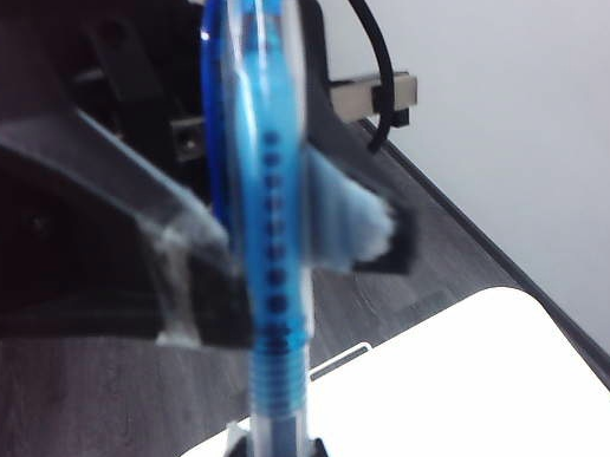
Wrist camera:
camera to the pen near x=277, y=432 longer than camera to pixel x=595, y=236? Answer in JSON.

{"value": false}

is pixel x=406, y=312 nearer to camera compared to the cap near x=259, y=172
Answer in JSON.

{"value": false}

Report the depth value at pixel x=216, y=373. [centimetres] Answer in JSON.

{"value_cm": 143.9}

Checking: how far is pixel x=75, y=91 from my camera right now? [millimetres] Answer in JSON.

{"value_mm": 108}

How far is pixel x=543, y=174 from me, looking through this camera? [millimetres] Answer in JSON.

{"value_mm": 1076}

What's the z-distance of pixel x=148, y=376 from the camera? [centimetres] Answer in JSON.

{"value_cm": 149.7}

